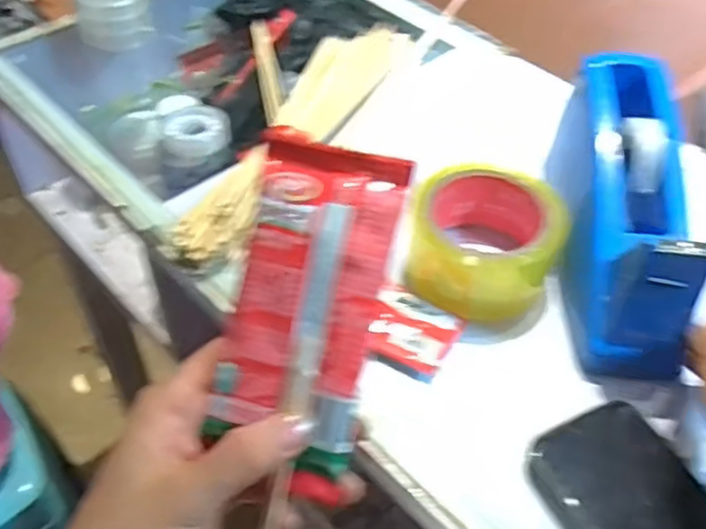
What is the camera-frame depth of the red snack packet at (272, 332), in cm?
28.4
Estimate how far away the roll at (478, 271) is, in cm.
48.7
